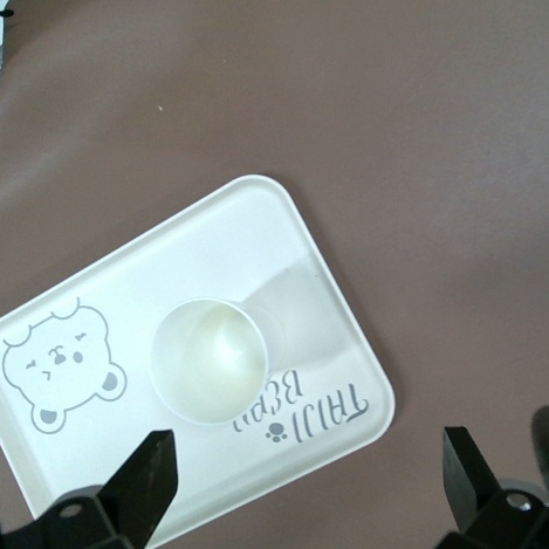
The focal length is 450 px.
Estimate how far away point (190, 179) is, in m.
0.361
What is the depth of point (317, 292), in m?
0.346
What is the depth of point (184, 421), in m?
0.360
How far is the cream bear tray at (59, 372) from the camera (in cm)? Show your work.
Real size: about 22.2 cm
Opposite edges: (108, 255), (240, 503)
Apparent size = sqrt((240 - 108)^2 + (503 - 255)^2) = 281 px
Depth = focal length * real size / apparent size = 450 * 22.2 / 281 = 35.6 cm
